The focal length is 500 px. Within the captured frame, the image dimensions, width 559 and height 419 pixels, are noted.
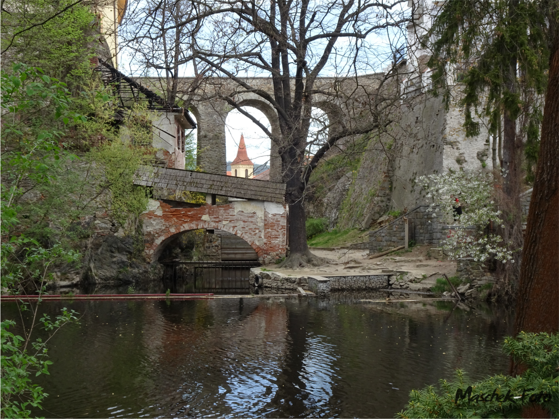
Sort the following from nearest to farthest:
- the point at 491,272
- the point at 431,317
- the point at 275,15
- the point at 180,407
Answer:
the point at 180,407, the point at 275,15, the point at 431,317, the point at 491,272

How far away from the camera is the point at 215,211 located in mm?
17703

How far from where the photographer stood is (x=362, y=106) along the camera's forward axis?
805 cm

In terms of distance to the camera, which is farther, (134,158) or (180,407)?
(134,158)

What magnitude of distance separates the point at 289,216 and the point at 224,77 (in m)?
5.42

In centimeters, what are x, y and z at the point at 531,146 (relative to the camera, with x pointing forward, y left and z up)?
(900, -456, 114)

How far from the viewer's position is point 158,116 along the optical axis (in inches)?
797

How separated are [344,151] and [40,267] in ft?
29.7

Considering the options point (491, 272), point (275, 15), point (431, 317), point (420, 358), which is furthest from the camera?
point (491, 272)

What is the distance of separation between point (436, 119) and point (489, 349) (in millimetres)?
13743

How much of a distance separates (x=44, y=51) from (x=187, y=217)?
6970mm

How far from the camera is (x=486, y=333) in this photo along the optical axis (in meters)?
8.96

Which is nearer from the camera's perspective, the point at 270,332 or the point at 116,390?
the point at 116,390

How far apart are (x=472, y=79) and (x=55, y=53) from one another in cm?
1357

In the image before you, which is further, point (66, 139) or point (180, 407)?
point (66, 139)

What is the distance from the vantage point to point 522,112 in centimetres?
905

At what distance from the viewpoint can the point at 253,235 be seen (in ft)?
58.1

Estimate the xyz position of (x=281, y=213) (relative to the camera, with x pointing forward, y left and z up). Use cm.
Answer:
(1769, -7, -15)

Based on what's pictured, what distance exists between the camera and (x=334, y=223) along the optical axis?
2855 centimetres

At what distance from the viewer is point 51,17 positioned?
14.7 ft

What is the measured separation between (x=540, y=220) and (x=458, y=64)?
37.0 feet

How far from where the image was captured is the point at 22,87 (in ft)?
10.7

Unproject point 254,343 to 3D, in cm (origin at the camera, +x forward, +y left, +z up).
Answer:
(845, 42, -228)
